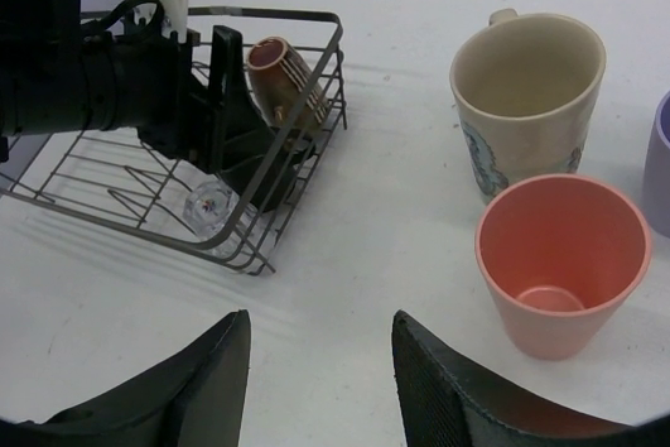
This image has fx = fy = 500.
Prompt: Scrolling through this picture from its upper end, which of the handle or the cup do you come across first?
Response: the handle

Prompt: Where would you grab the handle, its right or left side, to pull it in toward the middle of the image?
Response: left

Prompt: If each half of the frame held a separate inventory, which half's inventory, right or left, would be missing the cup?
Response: left

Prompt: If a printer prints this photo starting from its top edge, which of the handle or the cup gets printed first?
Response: the handle

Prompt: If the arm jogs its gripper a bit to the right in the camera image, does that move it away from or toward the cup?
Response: toward

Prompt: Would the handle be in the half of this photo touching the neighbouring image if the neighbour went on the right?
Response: yes

